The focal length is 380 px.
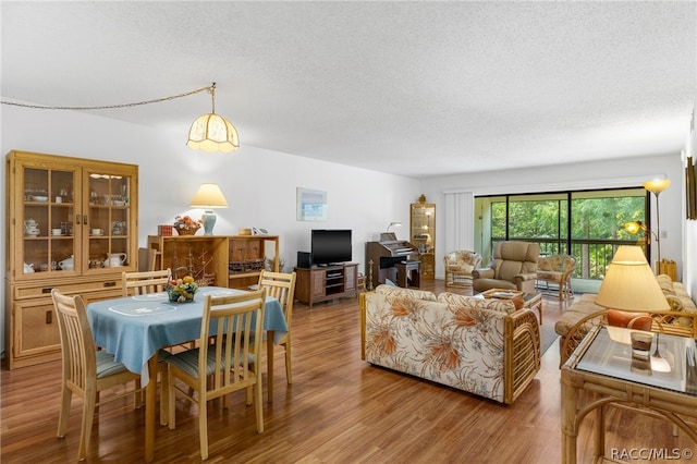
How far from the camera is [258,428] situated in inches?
94.9

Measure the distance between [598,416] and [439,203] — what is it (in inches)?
285

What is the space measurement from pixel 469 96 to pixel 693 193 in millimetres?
2164

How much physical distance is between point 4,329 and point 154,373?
267cm

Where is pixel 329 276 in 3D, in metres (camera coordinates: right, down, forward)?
(-0.32, 0.74, 6.42)

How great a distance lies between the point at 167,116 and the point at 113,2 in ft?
7.27

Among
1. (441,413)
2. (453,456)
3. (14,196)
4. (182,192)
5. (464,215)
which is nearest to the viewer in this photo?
(453,456)

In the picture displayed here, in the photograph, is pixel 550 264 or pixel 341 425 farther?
pixel 550 264

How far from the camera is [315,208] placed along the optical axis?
22.3 feet

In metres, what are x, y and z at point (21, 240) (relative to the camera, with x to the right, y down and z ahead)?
(-2.98, 0.07, 3.48)

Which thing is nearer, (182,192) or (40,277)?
(40,277)

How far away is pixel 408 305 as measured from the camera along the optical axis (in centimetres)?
322

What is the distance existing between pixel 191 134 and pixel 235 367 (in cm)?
173

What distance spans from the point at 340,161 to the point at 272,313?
15.2ft

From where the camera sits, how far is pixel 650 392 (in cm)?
150

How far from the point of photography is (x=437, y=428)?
2.49 metres

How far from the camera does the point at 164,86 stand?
129 inches

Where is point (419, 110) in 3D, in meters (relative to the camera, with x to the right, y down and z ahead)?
(0.74, -1.26, 3.96)

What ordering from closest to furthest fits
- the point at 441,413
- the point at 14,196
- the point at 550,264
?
the point at 441,413 → the point at 14,196 → the point at 550,264

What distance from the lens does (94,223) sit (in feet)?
12.9

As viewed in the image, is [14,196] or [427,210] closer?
[14,196]

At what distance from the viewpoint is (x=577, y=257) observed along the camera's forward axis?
748 centimetres

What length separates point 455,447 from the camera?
2.28 meters
